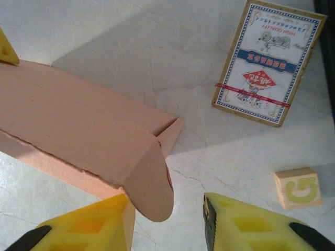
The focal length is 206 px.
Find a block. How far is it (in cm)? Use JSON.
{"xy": [298, 188], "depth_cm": 17.2}
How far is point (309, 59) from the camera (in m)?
0.15
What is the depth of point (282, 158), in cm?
18.4
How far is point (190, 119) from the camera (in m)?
0.20
